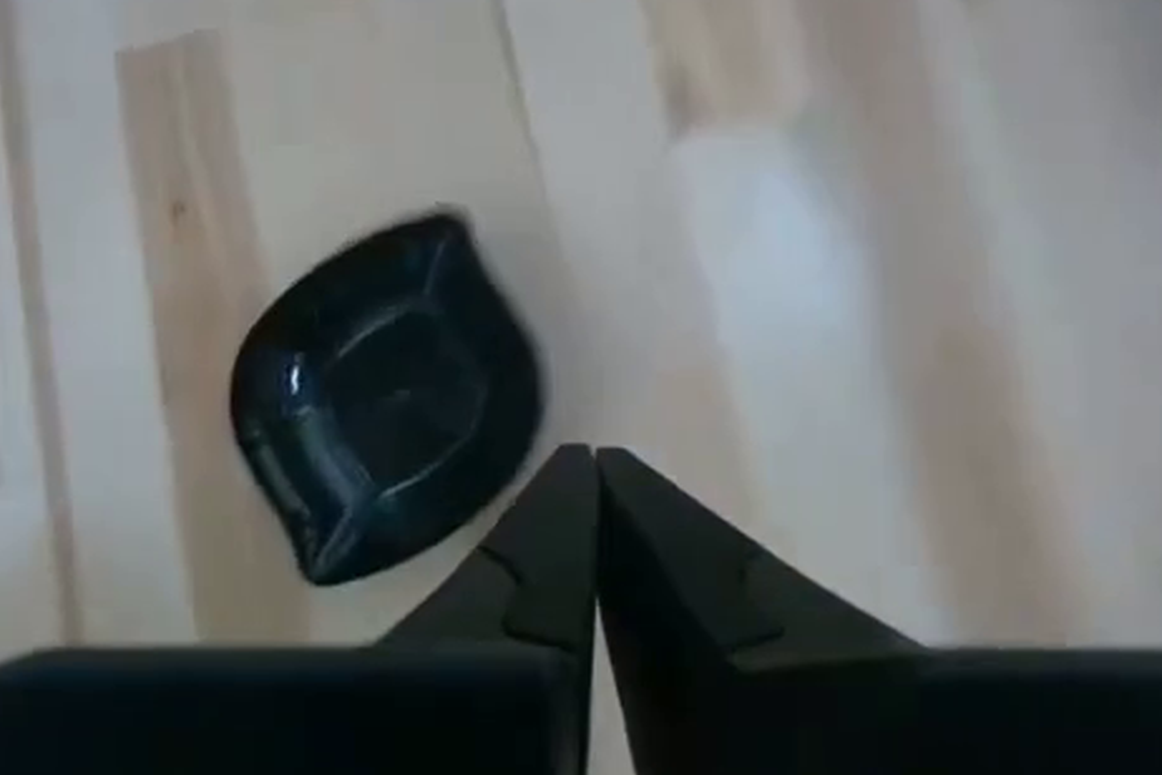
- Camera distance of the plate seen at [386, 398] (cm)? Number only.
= 23.3
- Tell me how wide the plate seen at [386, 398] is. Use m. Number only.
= 0.089
